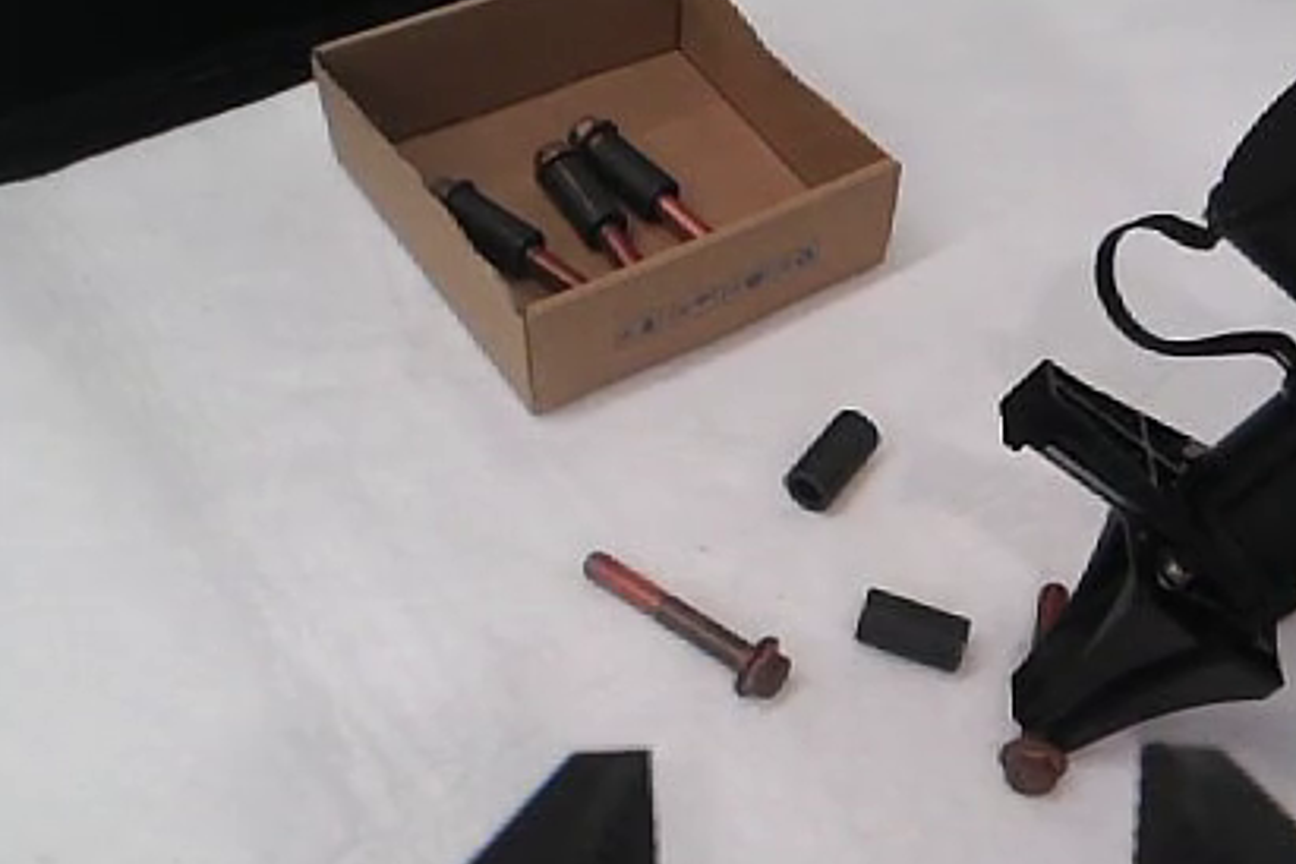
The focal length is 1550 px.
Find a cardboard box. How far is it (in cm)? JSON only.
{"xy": [452, 93], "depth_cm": 60.0}
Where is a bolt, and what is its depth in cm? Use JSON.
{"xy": [761, 673], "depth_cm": 47.0}
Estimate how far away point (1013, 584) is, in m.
0.518
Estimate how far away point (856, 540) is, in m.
0.521
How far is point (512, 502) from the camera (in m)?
0.512
